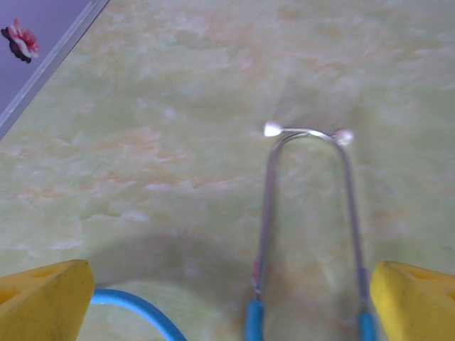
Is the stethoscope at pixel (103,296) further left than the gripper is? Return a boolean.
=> True
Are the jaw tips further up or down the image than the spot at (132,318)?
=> Up
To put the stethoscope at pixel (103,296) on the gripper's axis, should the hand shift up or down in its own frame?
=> down
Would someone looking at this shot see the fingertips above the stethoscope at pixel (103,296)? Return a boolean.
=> True
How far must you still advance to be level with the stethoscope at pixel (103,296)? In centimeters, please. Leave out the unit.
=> 3
